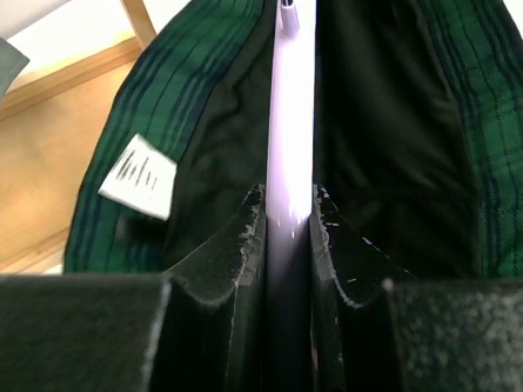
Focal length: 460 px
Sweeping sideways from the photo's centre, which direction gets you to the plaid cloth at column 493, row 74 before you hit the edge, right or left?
right

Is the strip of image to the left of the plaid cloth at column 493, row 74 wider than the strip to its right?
yes

